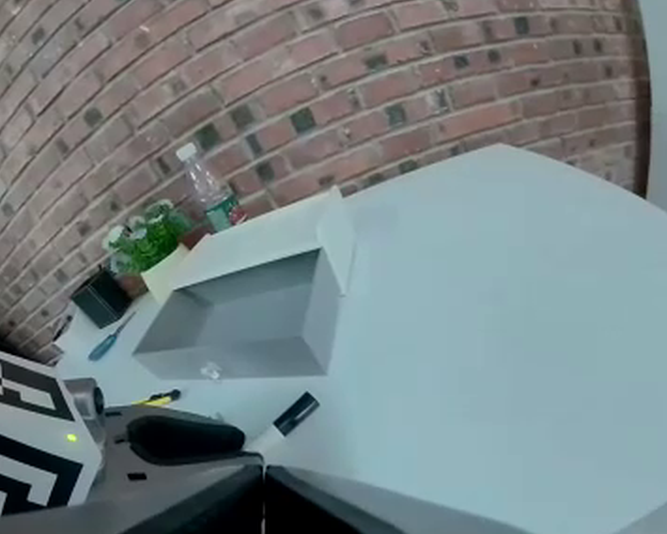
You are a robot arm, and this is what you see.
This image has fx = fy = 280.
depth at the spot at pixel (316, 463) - 16.9 centimetres
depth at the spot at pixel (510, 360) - 19.4 centimetres
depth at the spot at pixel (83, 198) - 50.5 centimetres
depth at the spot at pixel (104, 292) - 54.3 centimetres
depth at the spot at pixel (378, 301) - 29.8 centimetres
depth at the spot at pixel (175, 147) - 51.8 centimetres
